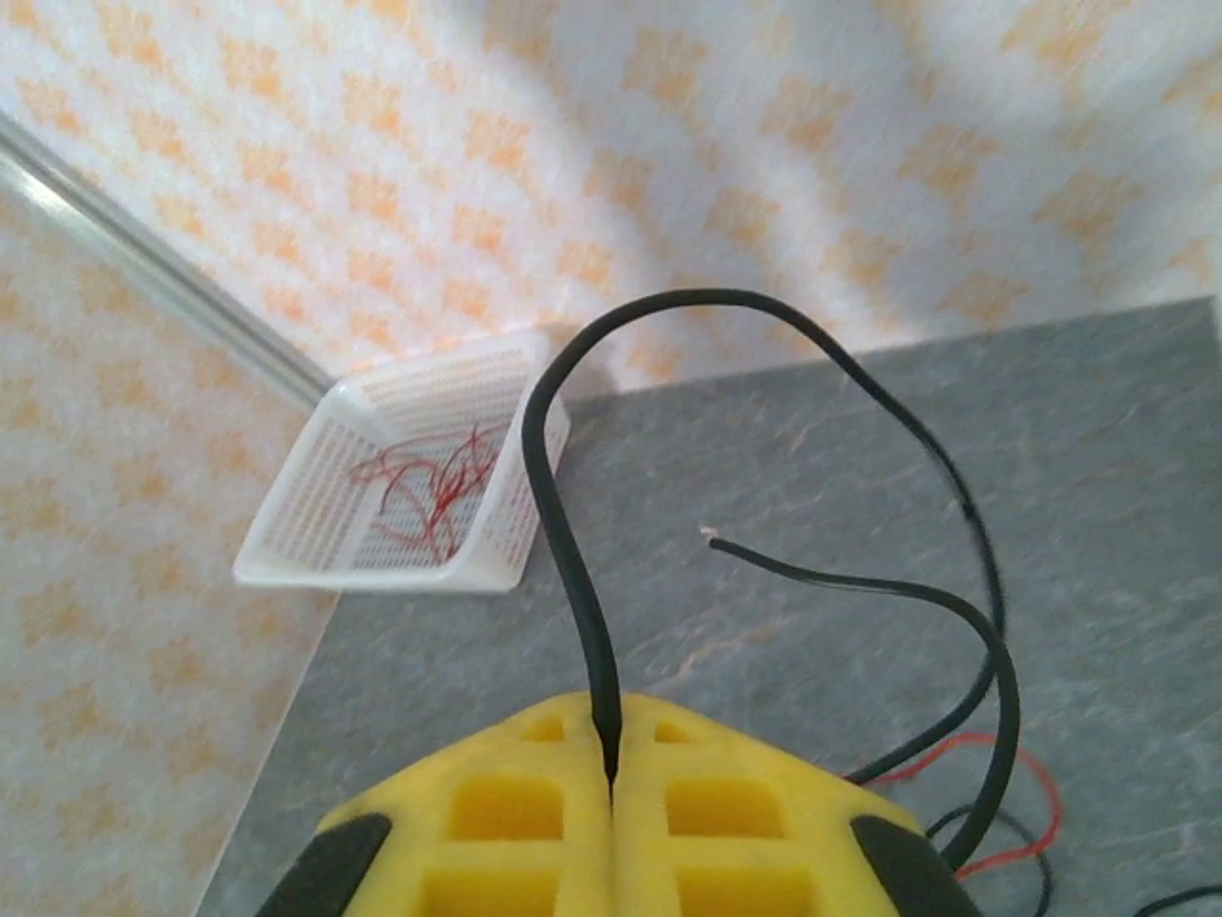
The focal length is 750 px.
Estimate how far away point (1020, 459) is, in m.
0.502
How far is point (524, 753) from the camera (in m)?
0.074
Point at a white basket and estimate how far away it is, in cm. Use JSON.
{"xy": [325, 530], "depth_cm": 83.5}
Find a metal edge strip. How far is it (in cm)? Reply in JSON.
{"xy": [35, 172], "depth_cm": 66.5}
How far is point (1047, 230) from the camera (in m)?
0.493
